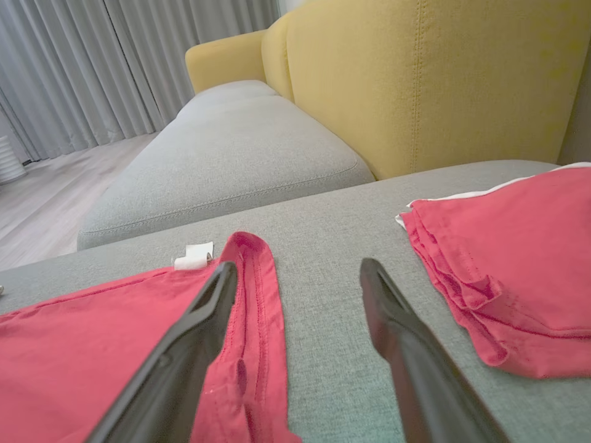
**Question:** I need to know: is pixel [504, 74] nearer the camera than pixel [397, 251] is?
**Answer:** no

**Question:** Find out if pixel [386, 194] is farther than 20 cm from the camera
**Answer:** yes

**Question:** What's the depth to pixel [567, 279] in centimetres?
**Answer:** 16 cm

